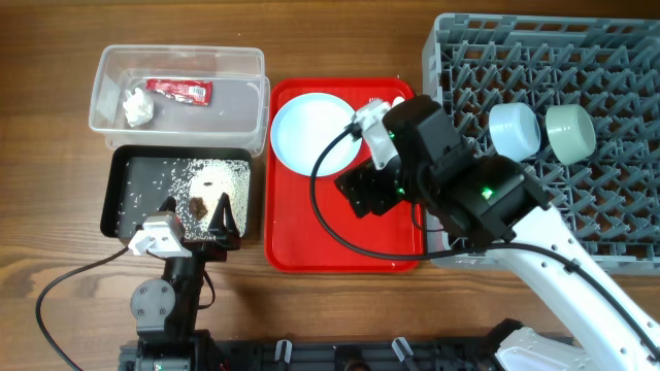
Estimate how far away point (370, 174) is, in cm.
58.3
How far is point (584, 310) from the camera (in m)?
0.406
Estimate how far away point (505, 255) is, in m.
0.443
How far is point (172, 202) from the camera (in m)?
0.766
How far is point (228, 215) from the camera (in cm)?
73.2
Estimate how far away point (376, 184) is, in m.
0.590
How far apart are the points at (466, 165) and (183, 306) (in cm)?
40.2
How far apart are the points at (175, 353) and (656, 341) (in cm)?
54.4
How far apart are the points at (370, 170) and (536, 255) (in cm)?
22.6
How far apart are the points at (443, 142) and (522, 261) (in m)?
0.135
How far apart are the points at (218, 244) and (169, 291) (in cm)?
13.9
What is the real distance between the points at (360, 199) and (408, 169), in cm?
8.6
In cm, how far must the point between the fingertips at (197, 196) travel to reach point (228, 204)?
5.6
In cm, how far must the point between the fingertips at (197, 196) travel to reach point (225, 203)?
5.8
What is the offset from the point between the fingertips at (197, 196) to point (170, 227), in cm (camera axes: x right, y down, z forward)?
-4.6, 5.0, 0.8
